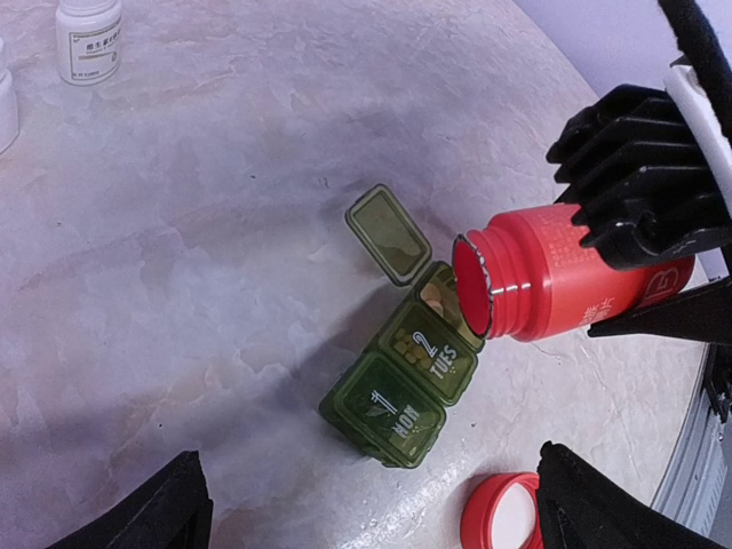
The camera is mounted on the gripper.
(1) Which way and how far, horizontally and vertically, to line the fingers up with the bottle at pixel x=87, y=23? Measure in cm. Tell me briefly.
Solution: Move the gripper 13 centimeters to the left and 13 centimeters up.
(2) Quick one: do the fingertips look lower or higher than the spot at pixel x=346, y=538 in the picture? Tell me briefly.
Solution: In the picture, the fingertips appear higher than the spot at pixel x=346, y=538.
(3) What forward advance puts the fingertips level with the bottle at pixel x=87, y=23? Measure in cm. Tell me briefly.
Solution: Looks like 10 centimeters.
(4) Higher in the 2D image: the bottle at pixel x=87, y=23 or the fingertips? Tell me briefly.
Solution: The bottle at pixel x=87, y=23 is higher in the 2D image.
